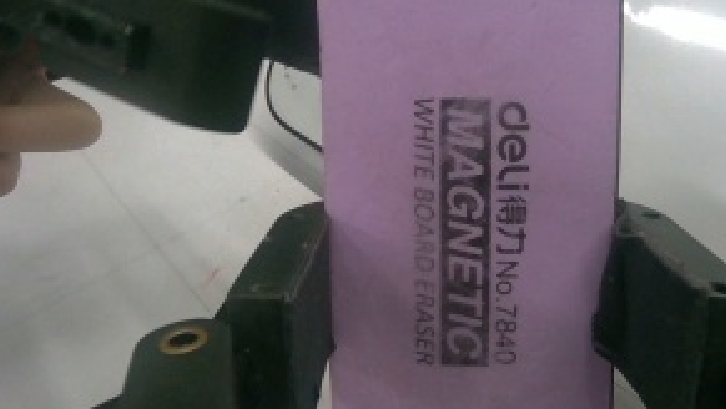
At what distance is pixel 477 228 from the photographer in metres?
0.090

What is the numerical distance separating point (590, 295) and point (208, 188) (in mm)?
265

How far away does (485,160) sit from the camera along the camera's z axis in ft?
0.289

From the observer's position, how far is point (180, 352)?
0.226ft

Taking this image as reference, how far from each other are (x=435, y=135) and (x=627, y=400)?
14.6 centimetres

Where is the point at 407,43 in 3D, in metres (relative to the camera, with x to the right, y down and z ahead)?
(0.008, -0.026, 0.089)

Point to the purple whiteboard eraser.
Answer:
[470,223]

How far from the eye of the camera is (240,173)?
327 millimetres

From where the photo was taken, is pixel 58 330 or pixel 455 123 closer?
pixel 455 123

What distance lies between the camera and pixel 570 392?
9.1cm

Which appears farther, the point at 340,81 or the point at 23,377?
the point at 23,377

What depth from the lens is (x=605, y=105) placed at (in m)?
0.084

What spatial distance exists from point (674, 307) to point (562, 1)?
0.163 feet

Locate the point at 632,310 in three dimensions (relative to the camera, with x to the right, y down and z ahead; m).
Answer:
(0.043, 0.017, 0.082)

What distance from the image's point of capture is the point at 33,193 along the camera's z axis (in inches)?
13.31

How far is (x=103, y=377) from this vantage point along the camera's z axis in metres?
0.229

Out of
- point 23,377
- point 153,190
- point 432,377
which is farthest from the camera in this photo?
point 153,190

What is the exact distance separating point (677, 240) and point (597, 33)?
0.035m
